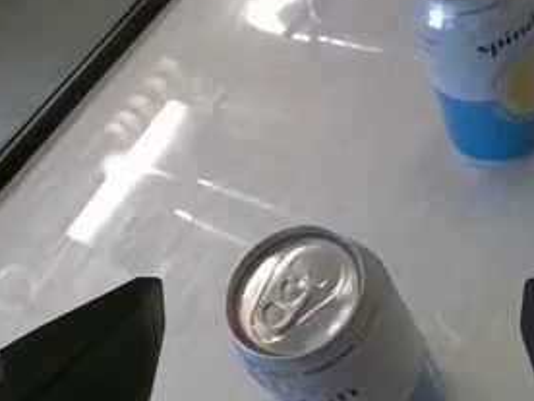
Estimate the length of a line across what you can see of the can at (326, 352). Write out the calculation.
Physical span ≈ 5.9 cm
Opposite edges: (265, 386), (406, 310)
Span in pixels = √((406 - 265)² + (386 - 310)²) = 160 px
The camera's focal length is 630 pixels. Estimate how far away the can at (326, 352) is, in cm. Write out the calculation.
Distance from the camera = focal length × physical span / span in pixels = 630 × 5.9 / 160 = 23.2 cm
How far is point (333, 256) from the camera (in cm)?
23.1
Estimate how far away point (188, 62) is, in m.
0.57
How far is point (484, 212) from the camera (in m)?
0.36
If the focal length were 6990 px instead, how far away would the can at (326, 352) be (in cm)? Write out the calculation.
Distance from the camera = focal length × physical span / span in pixels = 6990 × 5.9 / 160 = 257.8 cm
